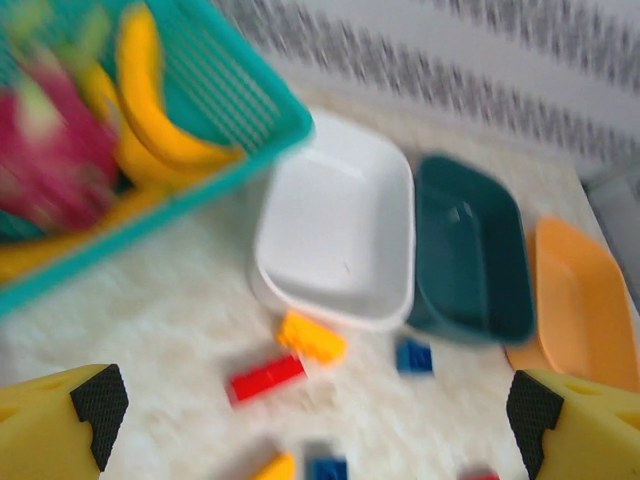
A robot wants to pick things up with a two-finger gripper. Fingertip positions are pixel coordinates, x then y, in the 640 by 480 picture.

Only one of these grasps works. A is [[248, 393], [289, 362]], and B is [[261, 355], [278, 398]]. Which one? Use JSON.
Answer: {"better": "B", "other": "finger_hits_object"}

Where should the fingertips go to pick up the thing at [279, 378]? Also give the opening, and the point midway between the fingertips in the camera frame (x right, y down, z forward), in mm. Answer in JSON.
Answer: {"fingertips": [[252, 357], [271, 404]], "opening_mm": 44, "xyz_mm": [-46, 123, 352]}

